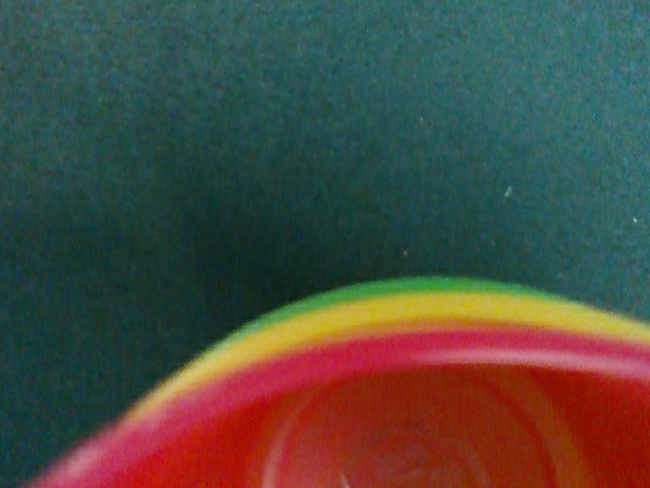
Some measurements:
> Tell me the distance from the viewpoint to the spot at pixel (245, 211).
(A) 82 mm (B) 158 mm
(B)
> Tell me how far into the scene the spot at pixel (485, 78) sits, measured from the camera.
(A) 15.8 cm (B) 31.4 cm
(A)
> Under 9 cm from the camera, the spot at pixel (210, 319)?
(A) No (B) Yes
(A)
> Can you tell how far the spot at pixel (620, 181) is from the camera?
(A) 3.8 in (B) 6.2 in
(B)
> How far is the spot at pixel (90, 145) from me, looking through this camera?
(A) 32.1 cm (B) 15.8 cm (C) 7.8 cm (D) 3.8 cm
(B)
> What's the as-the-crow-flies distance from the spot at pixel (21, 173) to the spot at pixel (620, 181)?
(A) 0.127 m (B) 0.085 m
(A)
